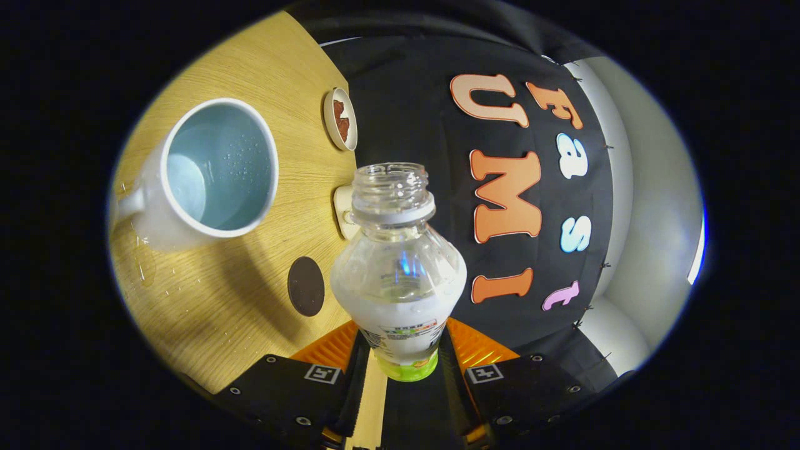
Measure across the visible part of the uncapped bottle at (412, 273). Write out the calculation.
Real size ≈ 5.8 cm
Edges: (339, 255), (464, 286)
Apparent size = √((464 - 339)² + (286 - 255)²) = 129 px
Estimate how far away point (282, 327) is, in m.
0.209
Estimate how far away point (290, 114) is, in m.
0.268
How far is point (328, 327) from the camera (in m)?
0.322
